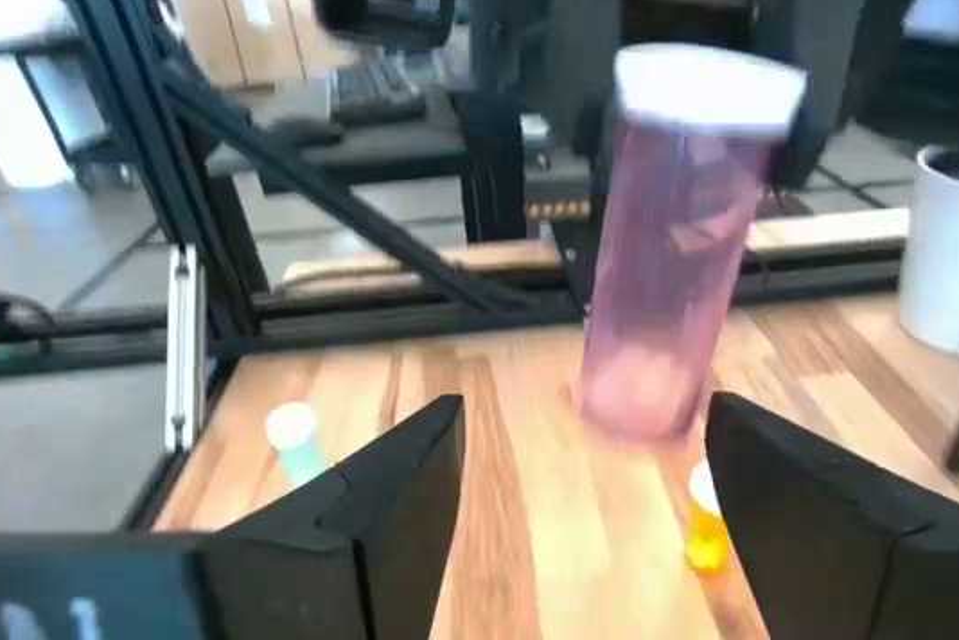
**Making a two-panel strip of the white cap at column 293, row 421 and the pink bottle at column 708, row 99 arranged as they are in the photo, which panel goes on the left, the pink bottle at column 708, row 99 or the white cap at column 293, row 421?**
the white cap

**Tap the pink bottle at column 708, row 99 on its right side, camera view. Does the pink bottle at column 708, row 99 end up farther or closer, relative to the white cap at column 293, row 421?**
closer

**Starting at the camera, which would the arm touch after the shorter straight move, the pink bottle at column 708, row 99 or the white cap at column 293, row 421?**
the pink bottle

**Suppose the wrist-camera picture is spun 180 degrees. Of the pink bottle at column 708, row 99 or the white cap at column 293, row 421, which ends up closer to the image's top?**
the white cap

**Does `assert z(the pink bottle at column 708, row 99) <= z(the white cap at column 293, row 421)` pass, with z the distance along the camera's optical axis?**
yes

